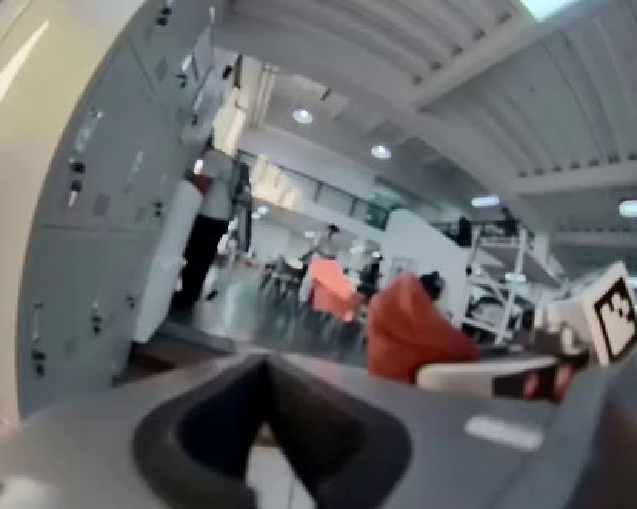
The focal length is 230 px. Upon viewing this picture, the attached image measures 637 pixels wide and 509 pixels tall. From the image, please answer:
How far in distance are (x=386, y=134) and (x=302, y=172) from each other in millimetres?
2594

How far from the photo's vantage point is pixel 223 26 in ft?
4.45

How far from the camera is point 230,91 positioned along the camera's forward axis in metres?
5.00

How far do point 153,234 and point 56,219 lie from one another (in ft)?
2.33

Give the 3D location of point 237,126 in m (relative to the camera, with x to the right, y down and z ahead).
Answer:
(-2.165, -3.671, 5.738)

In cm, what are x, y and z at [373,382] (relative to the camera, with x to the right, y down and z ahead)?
(2.3, 5.0, 8.8)

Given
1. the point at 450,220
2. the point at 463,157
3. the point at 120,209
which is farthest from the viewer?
the point at 450,220

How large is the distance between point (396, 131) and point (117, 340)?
22.394 feet

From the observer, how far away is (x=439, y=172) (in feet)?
21.45

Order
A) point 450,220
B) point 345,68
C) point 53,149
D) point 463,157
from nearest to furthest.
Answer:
point 53,149 → point 345,68 → point 463,157 → point 450,220

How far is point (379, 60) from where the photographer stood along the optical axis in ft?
5.80

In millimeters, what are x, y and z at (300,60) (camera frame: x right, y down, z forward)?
(-67, -1644, 1615)

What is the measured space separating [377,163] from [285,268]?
4286 millimetres

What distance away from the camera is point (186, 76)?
2.107 ft

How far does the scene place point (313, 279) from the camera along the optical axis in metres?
3.07

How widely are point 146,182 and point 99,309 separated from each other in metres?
0.51

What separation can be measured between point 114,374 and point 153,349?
1.135ft

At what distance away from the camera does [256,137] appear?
573.7 centimetres

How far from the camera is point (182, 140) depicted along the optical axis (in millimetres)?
889

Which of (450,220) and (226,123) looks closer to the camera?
(226,123)

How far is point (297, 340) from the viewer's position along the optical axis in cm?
250.8

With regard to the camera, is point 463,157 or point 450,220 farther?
point 450,220

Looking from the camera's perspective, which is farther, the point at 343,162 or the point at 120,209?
the point at 343,162
